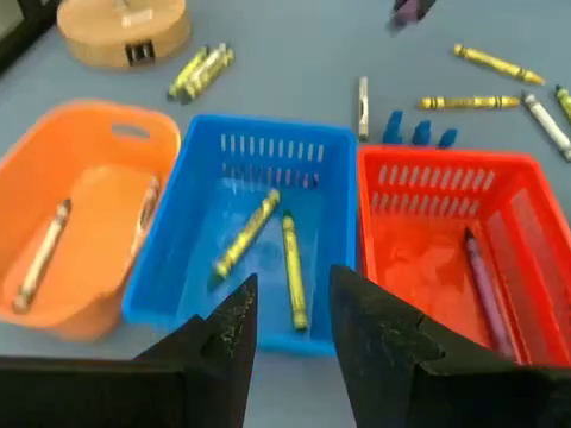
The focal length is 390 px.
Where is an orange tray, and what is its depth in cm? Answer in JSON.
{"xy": [93, 155], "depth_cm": 30.3}
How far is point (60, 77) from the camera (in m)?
0.393
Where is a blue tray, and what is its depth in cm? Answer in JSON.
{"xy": [246, 156], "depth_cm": 28.5}
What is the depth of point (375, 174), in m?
0.259
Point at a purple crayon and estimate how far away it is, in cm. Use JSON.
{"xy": [484, 283], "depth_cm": 24.3}
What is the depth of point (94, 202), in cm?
29.5
